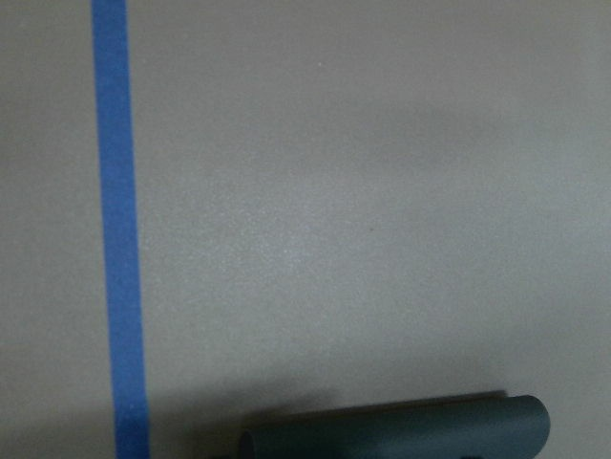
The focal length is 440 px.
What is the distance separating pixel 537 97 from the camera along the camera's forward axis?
265 mm

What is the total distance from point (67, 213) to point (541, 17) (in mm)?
282

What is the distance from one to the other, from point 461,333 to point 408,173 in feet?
0.297

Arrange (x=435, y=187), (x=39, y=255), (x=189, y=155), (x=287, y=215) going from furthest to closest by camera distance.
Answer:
(x=435, y=187), (x=287, y=215), (x=189, y=155), (x=39, y=255)

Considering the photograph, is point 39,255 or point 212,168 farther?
point 212,168

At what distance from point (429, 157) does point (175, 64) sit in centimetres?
12.6

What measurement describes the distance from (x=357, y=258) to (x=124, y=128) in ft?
0.349

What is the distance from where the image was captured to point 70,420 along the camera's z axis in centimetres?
13.4

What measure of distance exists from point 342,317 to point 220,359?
56 mm

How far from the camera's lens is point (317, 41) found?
0.590 feet

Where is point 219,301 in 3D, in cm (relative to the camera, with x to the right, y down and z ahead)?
(-3.1, 2.7, 15.9)

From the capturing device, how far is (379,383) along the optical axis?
201 millimetres

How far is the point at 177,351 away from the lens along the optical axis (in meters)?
0.151

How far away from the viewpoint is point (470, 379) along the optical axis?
0.235 metres

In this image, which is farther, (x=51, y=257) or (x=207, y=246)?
(x=207, y=246)

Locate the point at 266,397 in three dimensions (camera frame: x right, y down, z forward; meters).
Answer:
(-0.015, 0.066, 0.170)

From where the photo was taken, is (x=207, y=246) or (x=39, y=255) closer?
(x=39, y=255)

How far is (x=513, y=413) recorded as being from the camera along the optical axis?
0.717 ft

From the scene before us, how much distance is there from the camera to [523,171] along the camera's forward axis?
0.848 feet

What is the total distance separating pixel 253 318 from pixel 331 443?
5.5cm

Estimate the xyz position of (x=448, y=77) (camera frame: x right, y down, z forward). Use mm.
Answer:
(72, -76, 222)

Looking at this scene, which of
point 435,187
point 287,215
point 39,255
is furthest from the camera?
point 435,187

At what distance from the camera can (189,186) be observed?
0.153m
